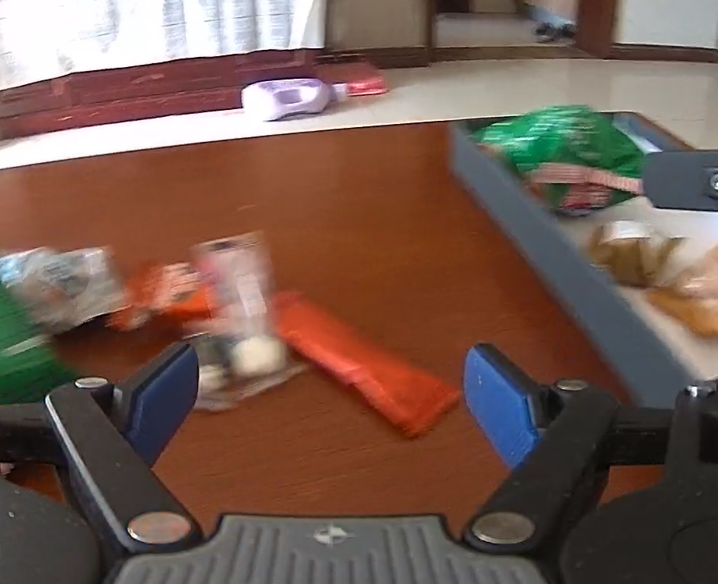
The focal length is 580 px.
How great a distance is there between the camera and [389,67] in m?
2.308

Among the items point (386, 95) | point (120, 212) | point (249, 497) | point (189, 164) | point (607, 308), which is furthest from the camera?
point (386, 95)

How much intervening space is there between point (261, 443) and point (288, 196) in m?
0.228

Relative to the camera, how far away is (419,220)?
402 millimetres

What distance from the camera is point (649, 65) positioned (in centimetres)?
251.0

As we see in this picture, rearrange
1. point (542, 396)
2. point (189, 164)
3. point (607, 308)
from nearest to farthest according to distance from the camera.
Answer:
point (542, 396) → point (607, 308) → point (189, 164)

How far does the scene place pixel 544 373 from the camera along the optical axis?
284 millimetres

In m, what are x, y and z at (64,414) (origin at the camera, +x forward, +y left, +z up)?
(0.090, 0.050, -0.022)

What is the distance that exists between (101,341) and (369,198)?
0.723 feet

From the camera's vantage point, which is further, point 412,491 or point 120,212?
point 120,212

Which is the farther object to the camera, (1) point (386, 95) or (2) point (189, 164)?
(1) point (386, 95)

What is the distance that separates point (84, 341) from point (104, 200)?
170 mm

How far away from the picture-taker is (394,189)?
1.434 feet

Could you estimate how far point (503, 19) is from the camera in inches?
129.45

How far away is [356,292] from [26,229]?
259 mm

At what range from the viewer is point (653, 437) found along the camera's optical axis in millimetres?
90

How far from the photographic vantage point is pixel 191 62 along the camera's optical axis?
175.4cm

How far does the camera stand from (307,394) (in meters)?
0.276

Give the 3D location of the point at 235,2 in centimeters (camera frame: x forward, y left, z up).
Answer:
(164.0, 38.7, 89.9)

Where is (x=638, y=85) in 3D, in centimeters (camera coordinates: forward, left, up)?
(221.6, -122.9, 85.9)

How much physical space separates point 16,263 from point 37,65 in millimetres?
1712

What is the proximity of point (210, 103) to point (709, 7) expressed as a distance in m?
2.724

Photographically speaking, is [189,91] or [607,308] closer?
[607,308]
